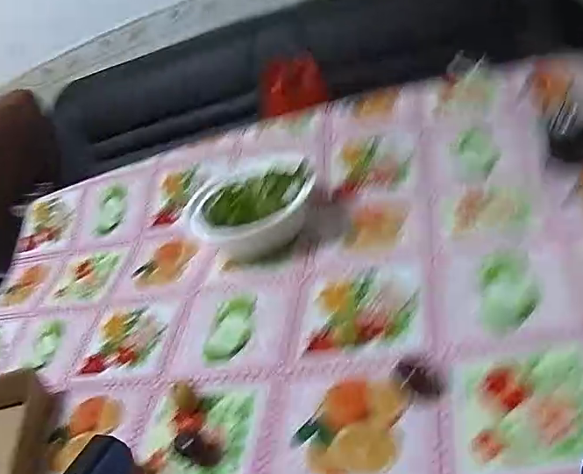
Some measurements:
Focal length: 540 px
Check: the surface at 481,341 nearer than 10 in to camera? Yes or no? No.
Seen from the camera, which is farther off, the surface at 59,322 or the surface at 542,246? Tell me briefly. That would be the surface at 59,322.
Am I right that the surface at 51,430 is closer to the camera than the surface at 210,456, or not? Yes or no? No.
